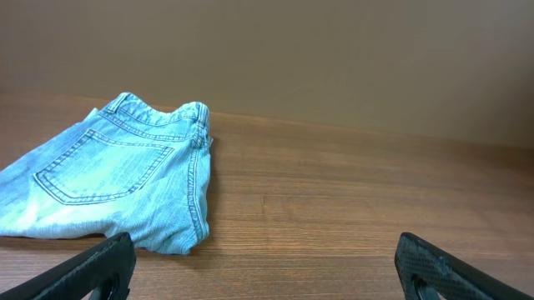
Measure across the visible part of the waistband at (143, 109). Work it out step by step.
Real span: about 15.5 cm
Opposite edges: (107, 104), (208, 118)
Span in pixels = sqrt((208 - 107)^2 + (118 - 104)^2) = 102 px
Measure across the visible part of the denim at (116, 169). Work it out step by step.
Real span: about 23.0 cm
Opposite edges: (19, 159), (208, 180)
Span in pixels = sqrt((208 - 19)^2 + (180 - 159)^2) = 190 px
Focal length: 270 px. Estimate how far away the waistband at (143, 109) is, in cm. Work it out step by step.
Depth = focal length * real span / span in pixels = 270 * 15.5 / 102 = 41.0 cm
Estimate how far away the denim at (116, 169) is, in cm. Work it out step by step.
Depth = focal length * real span / span in pixels = 270 * 23.0 / 190 = 32.7 cm
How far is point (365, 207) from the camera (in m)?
0.407
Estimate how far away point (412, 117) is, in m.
0.674
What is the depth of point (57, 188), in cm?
29.8
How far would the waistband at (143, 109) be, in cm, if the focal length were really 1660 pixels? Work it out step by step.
Depth = focal length * real span / span in pixels = 1660 * 15.5 / 102 = 252.3 cm
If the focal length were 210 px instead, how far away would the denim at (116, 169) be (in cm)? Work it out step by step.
Depth = focal length * real span / span in pixels = 210 * 23.0 / 190 = 25.4 cm
